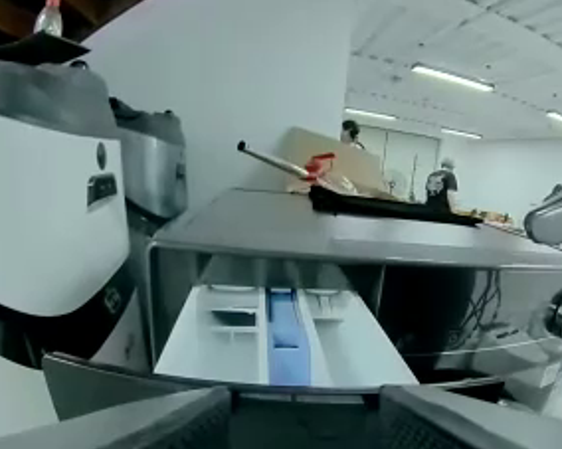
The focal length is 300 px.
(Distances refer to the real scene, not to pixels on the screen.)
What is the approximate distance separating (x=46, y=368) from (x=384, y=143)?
17.323ft

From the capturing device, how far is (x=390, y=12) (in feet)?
7.659

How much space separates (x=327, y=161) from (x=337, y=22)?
1.012m

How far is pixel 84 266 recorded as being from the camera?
0.484m

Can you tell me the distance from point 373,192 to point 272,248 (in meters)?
1.369

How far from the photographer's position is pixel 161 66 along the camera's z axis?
1.422 m

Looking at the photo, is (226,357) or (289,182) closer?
(226,357)

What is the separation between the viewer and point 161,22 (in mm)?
1357

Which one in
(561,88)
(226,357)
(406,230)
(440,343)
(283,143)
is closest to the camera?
(226,357)

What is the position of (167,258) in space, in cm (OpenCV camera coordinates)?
(-9.9, 2.9, 25.3)

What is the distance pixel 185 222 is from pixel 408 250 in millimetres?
238

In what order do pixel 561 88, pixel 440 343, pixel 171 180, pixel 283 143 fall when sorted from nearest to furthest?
1. pixel 440 343
2. pixel 171 180
3. pixel 283 143
4. pixel 561 88

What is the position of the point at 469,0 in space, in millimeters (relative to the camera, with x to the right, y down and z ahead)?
(1505, -1885, 1880)

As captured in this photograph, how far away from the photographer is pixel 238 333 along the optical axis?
0.167m

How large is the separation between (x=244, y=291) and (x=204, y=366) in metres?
0.118

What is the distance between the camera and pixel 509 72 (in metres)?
2.819

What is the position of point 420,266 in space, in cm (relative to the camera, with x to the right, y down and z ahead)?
(12.4, 3.6, 24.6)

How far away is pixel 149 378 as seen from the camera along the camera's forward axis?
3.92 inches

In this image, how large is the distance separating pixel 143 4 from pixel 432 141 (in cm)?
496.2

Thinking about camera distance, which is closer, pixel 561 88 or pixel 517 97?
pixel 561 88

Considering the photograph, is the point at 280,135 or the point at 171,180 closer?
the point at 171,180

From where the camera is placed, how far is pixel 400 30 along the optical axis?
8.583ft

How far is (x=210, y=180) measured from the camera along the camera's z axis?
161.0 centimetres
